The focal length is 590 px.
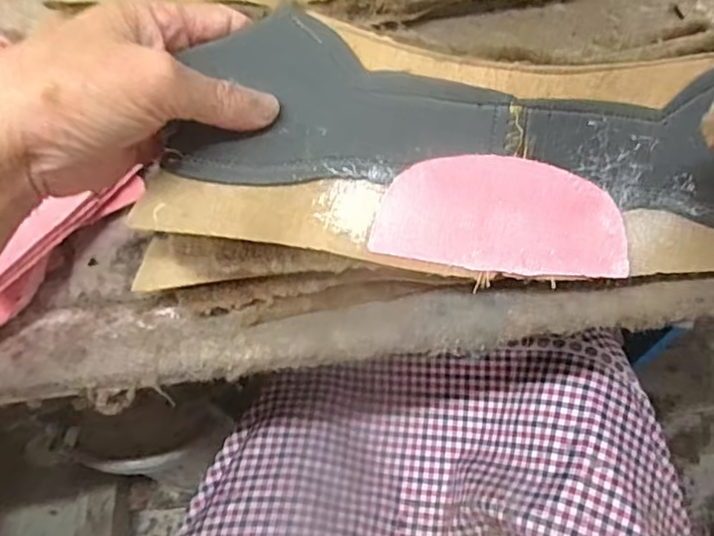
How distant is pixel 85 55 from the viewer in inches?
9.11

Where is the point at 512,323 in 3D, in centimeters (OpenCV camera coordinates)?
(8.9, 3.1, 32.7)

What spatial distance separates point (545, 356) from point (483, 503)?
131 mm

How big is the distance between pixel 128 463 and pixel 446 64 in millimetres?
592

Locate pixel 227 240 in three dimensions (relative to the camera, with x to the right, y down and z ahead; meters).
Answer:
(-0.061, -0.014, 0.290)

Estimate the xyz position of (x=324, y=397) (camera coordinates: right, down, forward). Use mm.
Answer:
(-28, 120, 561)

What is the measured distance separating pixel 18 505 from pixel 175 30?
40.03 inches

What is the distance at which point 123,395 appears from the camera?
337mm

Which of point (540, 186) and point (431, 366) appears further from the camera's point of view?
point (431, 366)

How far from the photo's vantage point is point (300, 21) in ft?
0.955

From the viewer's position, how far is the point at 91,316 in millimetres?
345

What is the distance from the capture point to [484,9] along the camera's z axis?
0.427m

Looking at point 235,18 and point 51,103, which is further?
point 235,18

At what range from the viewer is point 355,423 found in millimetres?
555

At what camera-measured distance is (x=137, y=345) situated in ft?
1.100

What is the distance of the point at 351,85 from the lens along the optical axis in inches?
11.57

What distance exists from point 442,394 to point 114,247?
1.032 feet

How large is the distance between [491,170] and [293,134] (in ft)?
0.332

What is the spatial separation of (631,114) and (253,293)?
223mm

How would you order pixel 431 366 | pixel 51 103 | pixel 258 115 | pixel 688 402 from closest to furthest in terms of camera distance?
pixel 51 103 < pixel 258 115 < pixel 431 366 < pixel 688 402

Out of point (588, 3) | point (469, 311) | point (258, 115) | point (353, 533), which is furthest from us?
point (353, 533)

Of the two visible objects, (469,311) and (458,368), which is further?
(458,368)

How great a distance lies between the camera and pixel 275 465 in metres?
0.518
